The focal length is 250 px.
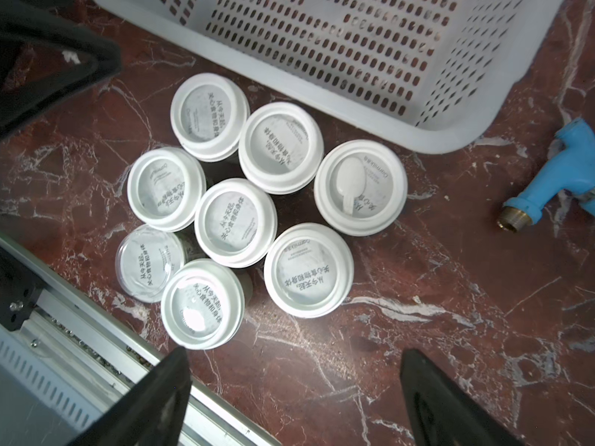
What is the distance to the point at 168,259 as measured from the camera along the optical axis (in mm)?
240

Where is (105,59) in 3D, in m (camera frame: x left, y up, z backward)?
(0.102, 0.082, -0.131)

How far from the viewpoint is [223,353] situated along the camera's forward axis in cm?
28.7

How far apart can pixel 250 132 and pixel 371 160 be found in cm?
10.0

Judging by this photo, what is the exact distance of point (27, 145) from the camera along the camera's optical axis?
13.47 inches

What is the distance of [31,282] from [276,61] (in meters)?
0.402

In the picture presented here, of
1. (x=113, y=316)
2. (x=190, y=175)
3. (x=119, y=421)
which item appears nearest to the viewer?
(x=119, y=421)

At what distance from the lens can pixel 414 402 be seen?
3.46 inches

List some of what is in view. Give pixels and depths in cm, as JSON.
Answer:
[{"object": "blue hose fitting", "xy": [578, 181], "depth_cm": 21.9}]

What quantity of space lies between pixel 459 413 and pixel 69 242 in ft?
1.410

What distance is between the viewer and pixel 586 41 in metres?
0.243

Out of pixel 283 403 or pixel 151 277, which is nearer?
pixel 151 277

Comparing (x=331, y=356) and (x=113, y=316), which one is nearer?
(x=331, y=356)

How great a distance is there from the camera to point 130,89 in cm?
32.0

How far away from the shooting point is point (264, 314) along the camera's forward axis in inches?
11.08

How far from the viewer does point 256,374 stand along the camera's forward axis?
0.919ft

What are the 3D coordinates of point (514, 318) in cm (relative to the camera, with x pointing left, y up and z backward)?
(-20.7, -8.5, -24.4)

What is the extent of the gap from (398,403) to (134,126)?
0.426 m
